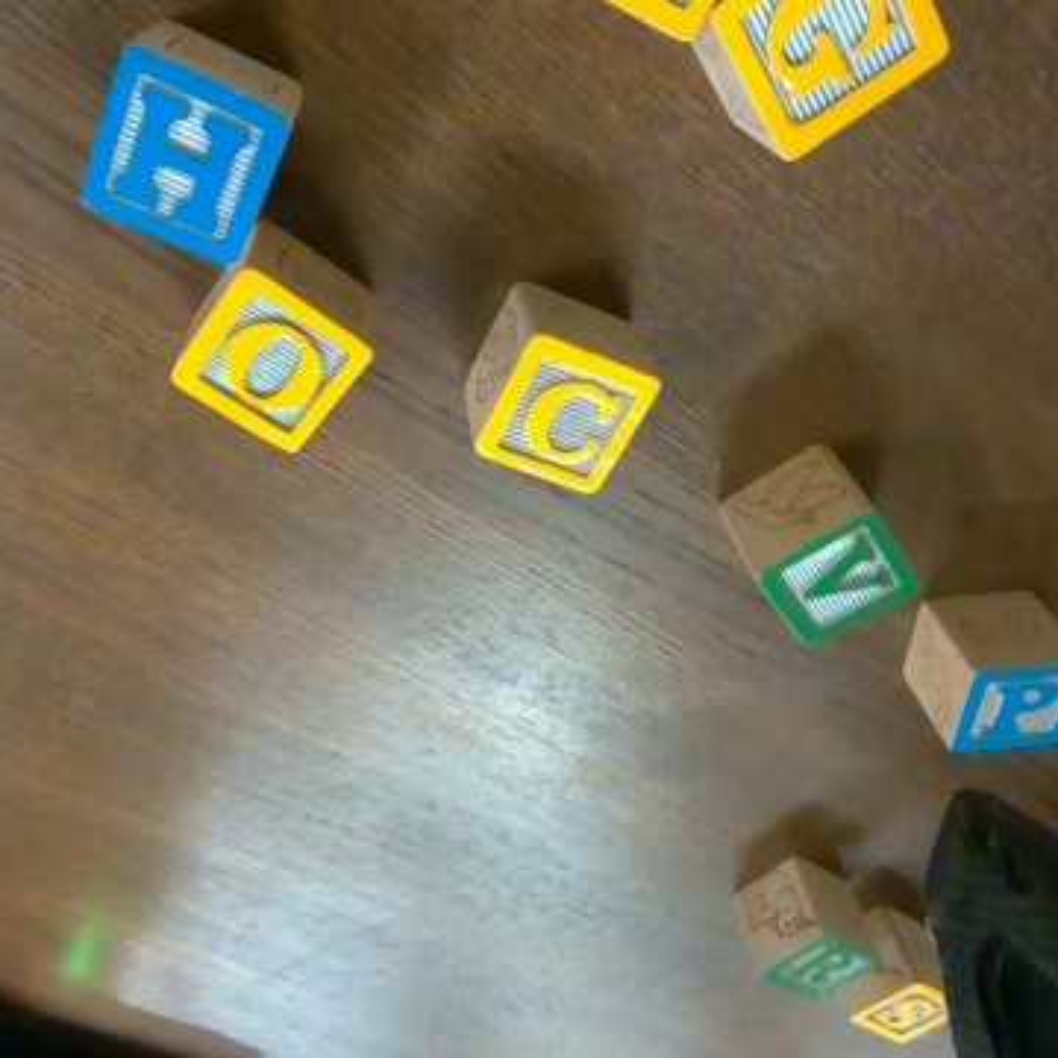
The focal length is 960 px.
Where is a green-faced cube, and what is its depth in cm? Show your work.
Pixel: (800, 921)
Opposite edges: (773, 871), (834, 992)
Size in pixels = sqrt((834 - 773)^2 + (992 - 871)^2) = 136 px
Real size ≈ 4.5 cm
Distance = focal length * real size / size in pixels = 960 * 4.5 / 136 = 31.8 cm
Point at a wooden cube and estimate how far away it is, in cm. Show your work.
Pixel: (821, 553)
Opposite edges: (772, 474), (862, 619)
Size in pixels = sqrt((862 - 772)^2 + (619 - 474)^2) = 171 px
Real size ≈ 4.1 cm
Distance = focal length * real size / size in pixels = 960 * 4.1 / 171 = 23.0 cm
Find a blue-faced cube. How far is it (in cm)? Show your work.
Pixel: (997, 671)
Opposite edges: (992, 596), (1003, 751)
Size in pixels = sqrt((1003 - 992)^2 + (751 - 596)^2) = 155 px
Real size ≈ 4.2 cm
Distance = focal length * real size / size in pixels = 960 * 4.2 / 155 = 26.0 cm
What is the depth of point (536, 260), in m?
0.210
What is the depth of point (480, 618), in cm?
26.8
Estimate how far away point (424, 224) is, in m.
0.205
